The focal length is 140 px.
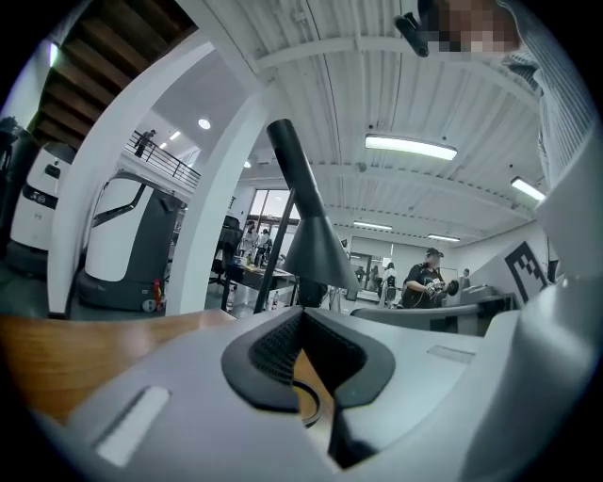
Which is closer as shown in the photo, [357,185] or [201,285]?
[201,285]

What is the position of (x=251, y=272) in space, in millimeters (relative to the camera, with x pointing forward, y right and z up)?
(1253, -456, -318)

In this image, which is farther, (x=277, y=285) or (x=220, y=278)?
(x=220, y=278)

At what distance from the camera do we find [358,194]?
3.207 metres

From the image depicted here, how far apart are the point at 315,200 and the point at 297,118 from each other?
2.114 m

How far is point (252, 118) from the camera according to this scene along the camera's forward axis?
1051mm

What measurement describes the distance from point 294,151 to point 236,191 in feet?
29.365

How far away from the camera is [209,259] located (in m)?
0.951

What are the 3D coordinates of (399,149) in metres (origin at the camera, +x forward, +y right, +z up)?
(1.333, 1.189, 1.069)

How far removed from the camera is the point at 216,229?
3.193ft

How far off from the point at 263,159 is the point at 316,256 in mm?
6800

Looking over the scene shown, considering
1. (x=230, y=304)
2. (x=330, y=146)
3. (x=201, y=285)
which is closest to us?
(x=201, y=285)

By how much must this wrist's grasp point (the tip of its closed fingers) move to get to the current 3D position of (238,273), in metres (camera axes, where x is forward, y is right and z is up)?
(1.179, -0.603, -0.288)

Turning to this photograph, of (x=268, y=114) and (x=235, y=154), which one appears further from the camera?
(x=268, y=114)

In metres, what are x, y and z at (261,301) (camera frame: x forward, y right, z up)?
(0.176, -0.052, -0.084)

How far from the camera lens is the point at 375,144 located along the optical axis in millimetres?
1405

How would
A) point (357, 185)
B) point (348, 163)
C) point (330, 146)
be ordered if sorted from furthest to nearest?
point (357, 185) → point (348, 163) → point (330, 146)

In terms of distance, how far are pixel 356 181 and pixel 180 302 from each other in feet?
10.608

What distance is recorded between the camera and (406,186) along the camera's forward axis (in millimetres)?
2382

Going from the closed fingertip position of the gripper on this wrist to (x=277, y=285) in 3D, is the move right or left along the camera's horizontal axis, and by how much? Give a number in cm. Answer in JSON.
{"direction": "left", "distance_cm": 24.6}

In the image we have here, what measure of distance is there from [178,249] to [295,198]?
3.558ft

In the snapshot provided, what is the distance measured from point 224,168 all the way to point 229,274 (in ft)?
3.235

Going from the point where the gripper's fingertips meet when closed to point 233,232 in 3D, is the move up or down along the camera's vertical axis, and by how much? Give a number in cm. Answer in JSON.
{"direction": "up", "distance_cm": 13.1}

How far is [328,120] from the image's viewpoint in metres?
1.567

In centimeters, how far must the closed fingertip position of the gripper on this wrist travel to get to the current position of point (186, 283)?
105.4

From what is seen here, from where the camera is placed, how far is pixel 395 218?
372.2 centimetres

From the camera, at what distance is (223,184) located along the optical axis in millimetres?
966
